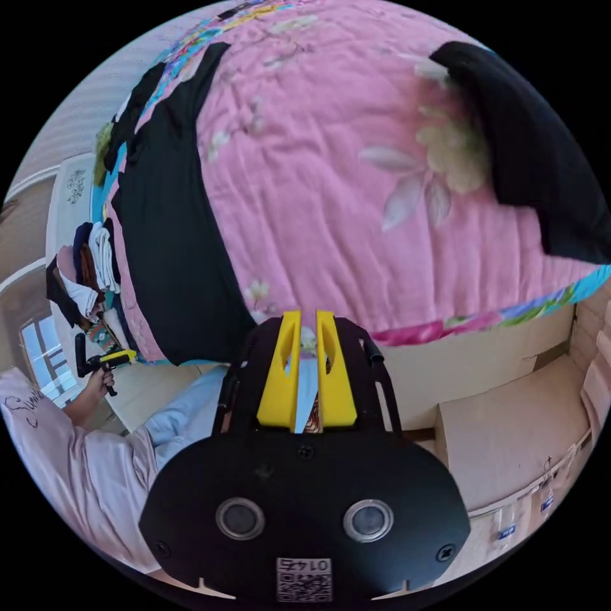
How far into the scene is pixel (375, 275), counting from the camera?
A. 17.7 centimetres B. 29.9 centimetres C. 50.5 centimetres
A

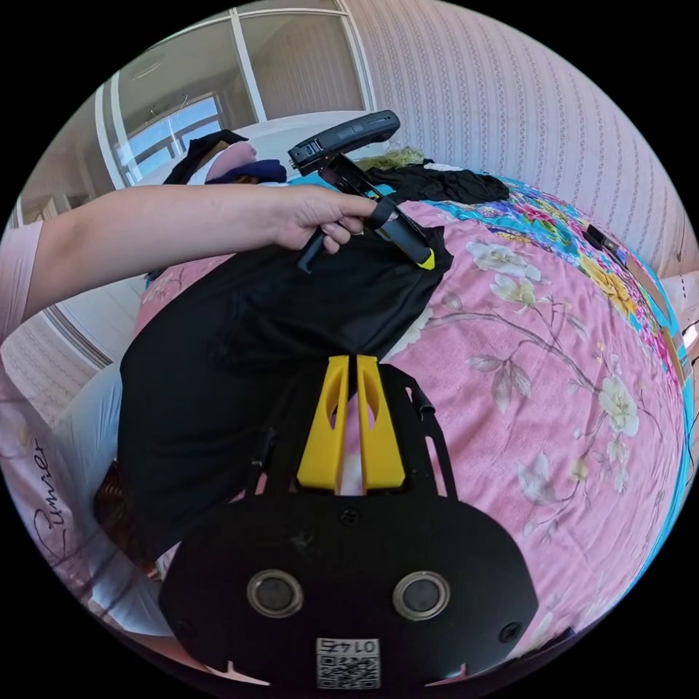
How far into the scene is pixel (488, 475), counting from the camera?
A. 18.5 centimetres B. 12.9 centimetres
B

